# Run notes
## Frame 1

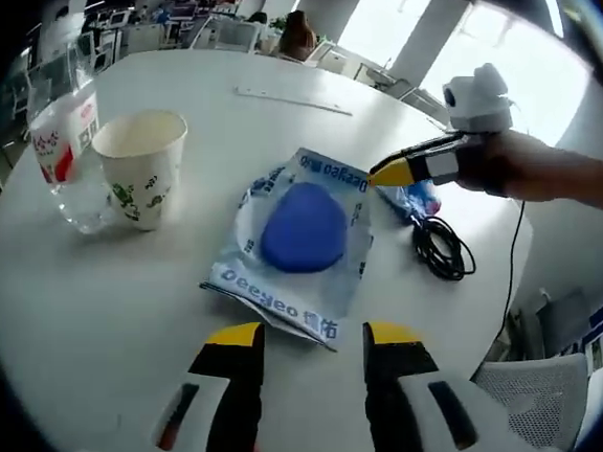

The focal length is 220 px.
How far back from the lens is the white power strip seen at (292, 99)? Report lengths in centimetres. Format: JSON {"answer_cm": 42.6}
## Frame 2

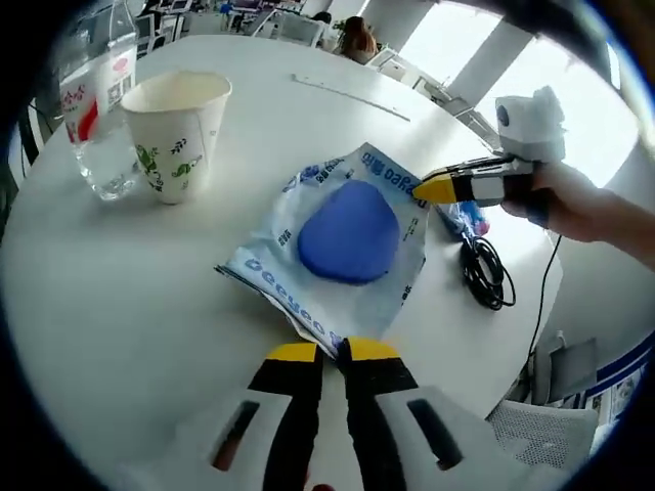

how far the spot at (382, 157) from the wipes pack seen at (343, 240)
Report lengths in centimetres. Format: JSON {"answer_cm": 11.8}
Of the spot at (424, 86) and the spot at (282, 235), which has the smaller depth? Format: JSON {"answer": "spot at (282, 235)"}
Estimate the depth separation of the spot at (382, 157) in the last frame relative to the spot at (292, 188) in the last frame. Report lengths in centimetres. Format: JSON {"answer_cm": 5.6}
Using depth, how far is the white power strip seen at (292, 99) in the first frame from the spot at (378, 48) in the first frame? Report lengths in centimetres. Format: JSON {"answer_cm": 366.6}
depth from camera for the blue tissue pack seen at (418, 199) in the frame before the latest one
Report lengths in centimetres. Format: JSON {"answer_cm": 30.8}
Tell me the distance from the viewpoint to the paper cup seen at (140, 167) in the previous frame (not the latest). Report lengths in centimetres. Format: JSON {"answer_cm": 10.5}
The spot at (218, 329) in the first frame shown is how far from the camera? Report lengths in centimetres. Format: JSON {"answer_cm": 13.0}
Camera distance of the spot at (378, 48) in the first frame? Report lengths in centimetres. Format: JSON {"answer_cm": 260.7}
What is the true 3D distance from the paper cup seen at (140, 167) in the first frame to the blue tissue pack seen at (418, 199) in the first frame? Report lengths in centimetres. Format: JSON {"answer_cm": 34.5}
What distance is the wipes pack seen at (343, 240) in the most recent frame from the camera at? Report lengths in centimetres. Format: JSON {"answer_cm": 15.3}
